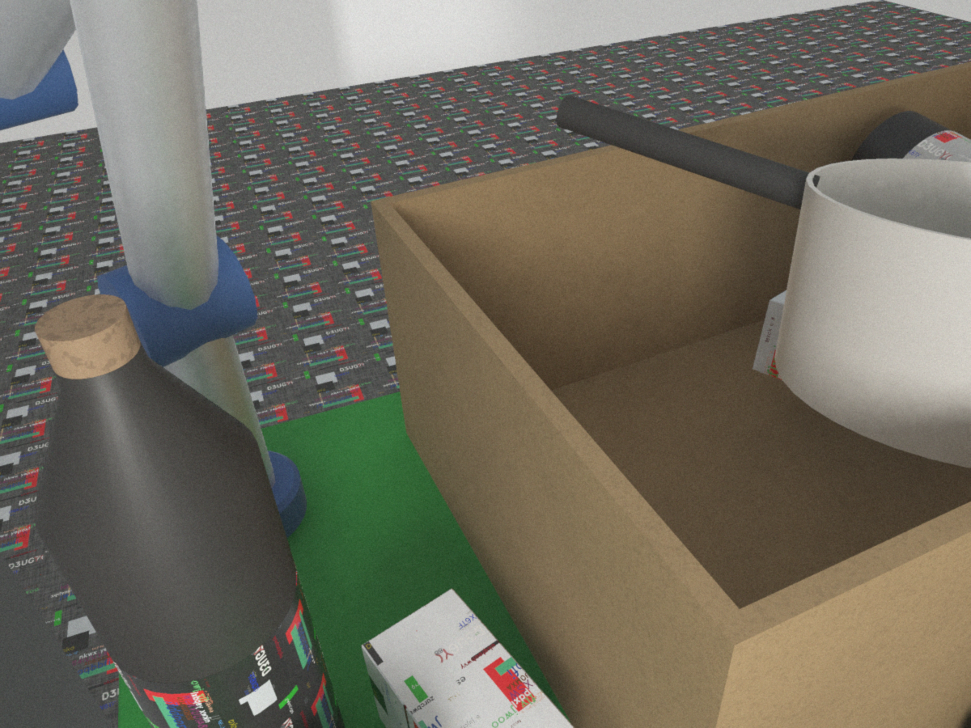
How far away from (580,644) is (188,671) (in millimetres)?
192

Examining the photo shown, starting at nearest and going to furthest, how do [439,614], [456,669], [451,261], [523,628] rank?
[456,669] < [439,614] < [523,628] < [451,261]

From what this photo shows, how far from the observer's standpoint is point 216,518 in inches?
11.68

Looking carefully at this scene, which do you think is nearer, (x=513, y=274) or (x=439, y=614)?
(x=439, y=614)

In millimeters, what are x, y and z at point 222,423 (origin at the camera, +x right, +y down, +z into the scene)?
(-106, 24, 314)

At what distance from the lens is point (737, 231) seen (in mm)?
710

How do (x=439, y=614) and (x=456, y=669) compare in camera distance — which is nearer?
(x=456, y=669)

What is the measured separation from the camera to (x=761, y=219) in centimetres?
71.4

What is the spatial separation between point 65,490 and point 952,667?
39.5 centimetres

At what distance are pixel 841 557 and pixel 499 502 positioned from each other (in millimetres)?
259

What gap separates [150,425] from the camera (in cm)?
28.3

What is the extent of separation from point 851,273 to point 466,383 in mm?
217

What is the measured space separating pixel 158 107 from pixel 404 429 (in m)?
0.39

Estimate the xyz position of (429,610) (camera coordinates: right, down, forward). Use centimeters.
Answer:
(-3.2, 14.1, 44.6)

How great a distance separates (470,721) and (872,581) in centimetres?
21.1

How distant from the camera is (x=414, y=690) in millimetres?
407

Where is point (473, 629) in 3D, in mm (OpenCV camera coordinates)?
(-7, 148, 434)

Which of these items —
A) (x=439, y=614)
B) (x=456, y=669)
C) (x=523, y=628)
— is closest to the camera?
(x=456, y=669)

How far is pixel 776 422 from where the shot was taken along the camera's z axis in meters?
0.67

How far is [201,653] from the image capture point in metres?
0.32

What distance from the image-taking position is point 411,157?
3702mm

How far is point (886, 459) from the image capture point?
623 mm
